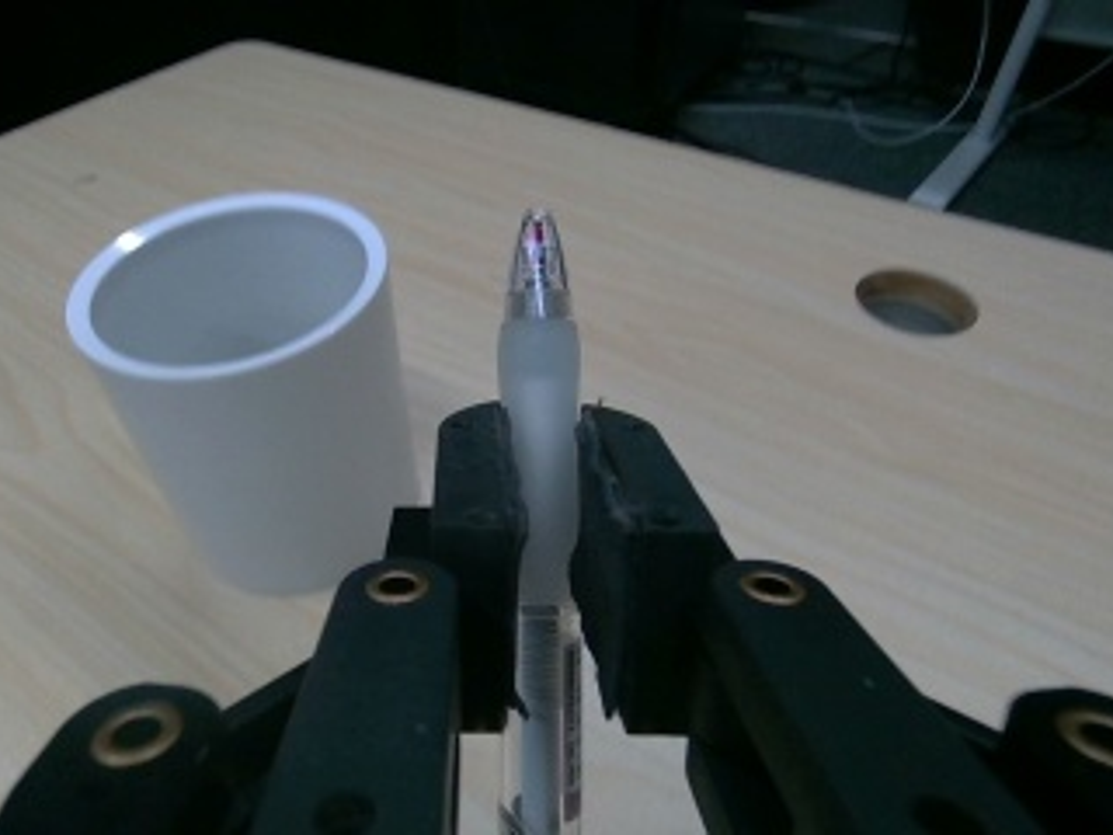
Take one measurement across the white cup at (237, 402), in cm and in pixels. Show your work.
Actual size ≈ 7.7 cm
Endpoints: (146, 458), (391, 311)
Size in the image = sqrt((391 - 146)^2 + (458 - 311)^2) = 286 px
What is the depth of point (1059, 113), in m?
1.74
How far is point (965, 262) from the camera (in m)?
0.35
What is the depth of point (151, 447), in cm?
20.1
